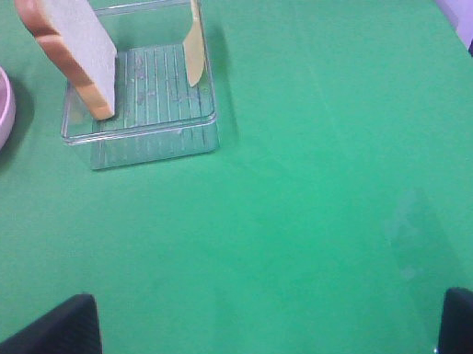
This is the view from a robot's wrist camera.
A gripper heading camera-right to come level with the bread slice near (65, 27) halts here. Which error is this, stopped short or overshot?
Overshot.

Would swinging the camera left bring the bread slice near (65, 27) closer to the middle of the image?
Yes.

